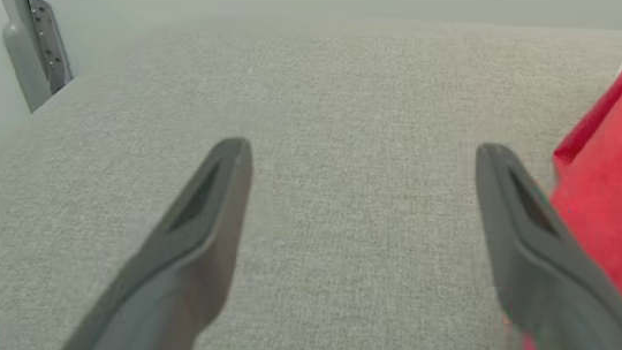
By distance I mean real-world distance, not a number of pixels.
dist the spot at (x=9, y=295) to the spot at (x=391, y=208)	18.5 cm
the spot at (x=439, y=36) depth estimate	46.7 cm
the spot at (x=257, y=267) distance from viewpoint	26.9 cm
farther object (the spot at (x=391, y=208) | the spot at (x=354, y=319))	the spot at (x=391, y=208)
the spot at (x=402, y=234) compared to the spot at (x=83, y=88), nearer	the spot at (x=402, y=234)
the spot at (x=9, y=295) distance to camera	27.0 cm
distance between the spot at (x=439, y=36) and the spot at (x=83, y=88)	29.3 cm
